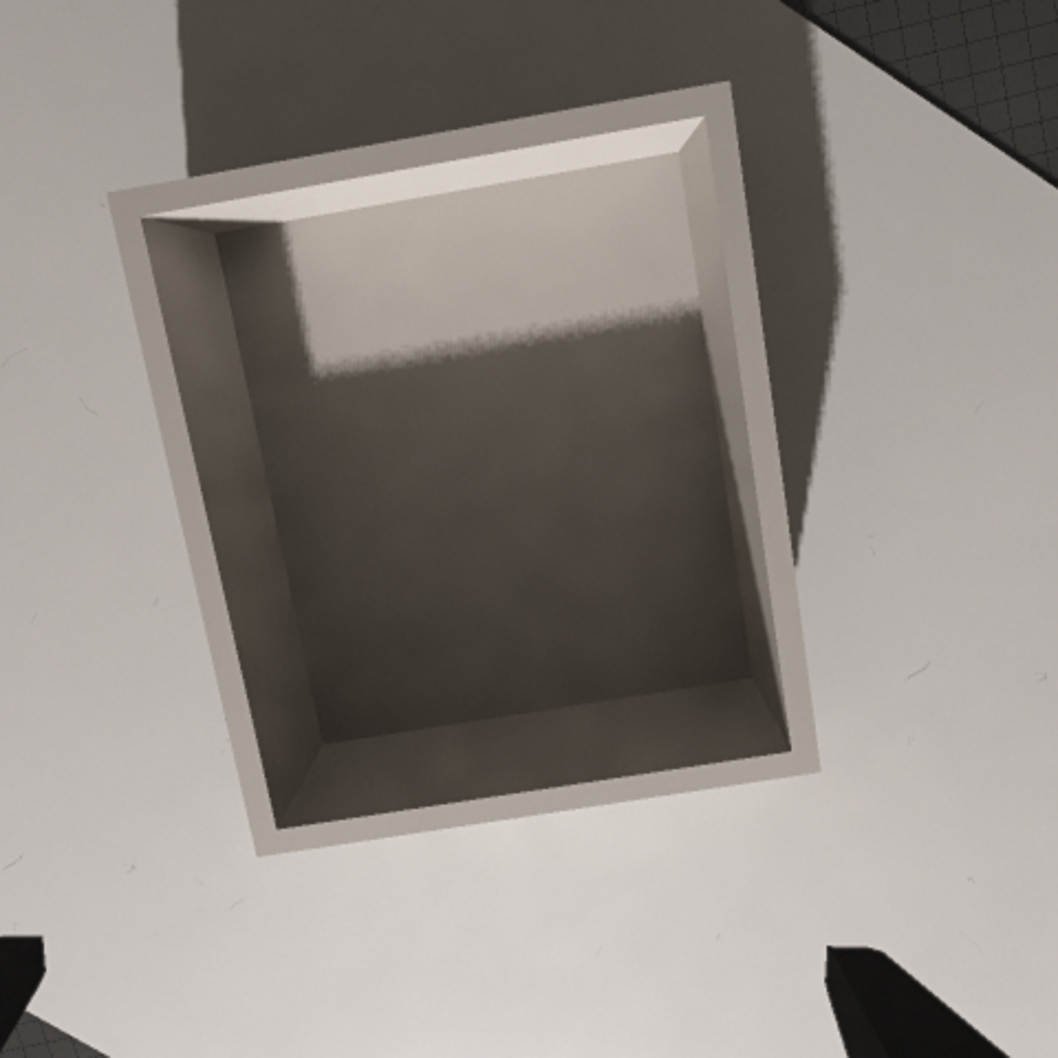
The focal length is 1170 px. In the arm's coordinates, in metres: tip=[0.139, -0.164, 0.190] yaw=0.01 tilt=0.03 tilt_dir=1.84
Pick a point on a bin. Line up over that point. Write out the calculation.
Bin: at (479, 470)
Going straight down, the gripper lands at: (520, 511)
Error right in the picture ≈ -0.013 m
Error up in the picture ≈ 0.012 m
Picture right, in the arm's axes = (cos(yaw), sin(yaw)) = (cos(0.01), sin(0.01)) = (1.000, 0.010)
Picture up, in the arm's axes = (-sin(yaw), cos(yaw)) = (-0.010, 1.000)
Move = error right × picture right + error up × picture up = -0.013 × (1.000, 0.010) + 0.012 × (-0.010, 1.000) = (-0.013, 0.012) m
New position = tip + move = (0.139, -0.164) + (-0.013, 0.012) = (0.126, -0.152) m
Distance to move = √((-0.013)² + 0.012²) = 0.018 m
Lined up already (within 0.02 m)? 0.018 < 0.02, so yes
